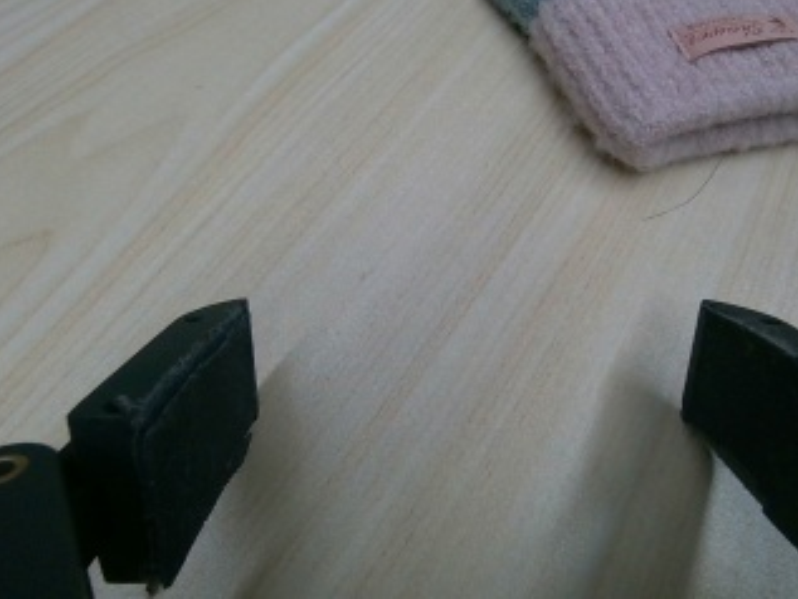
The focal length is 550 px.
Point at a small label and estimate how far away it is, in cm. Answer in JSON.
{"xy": [736, 31], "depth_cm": 12.8}
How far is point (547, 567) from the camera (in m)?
0.092
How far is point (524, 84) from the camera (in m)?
0.144
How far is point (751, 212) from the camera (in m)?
0.126
